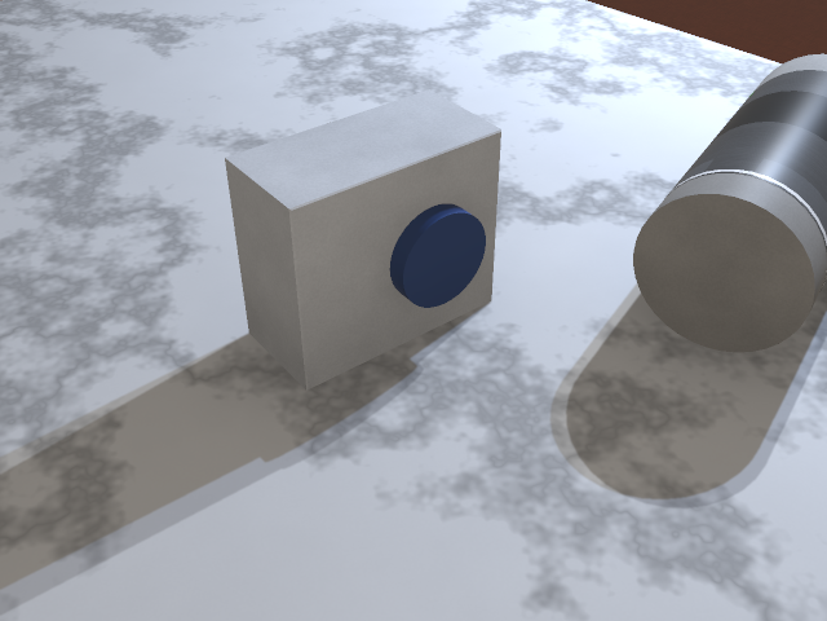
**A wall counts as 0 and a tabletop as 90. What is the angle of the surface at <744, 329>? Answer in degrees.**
0

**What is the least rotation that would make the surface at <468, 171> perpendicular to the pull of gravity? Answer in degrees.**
90

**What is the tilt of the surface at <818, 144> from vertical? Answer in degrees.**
67

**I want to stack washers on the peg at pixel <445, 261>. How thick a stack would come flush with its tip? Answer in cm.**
0.7

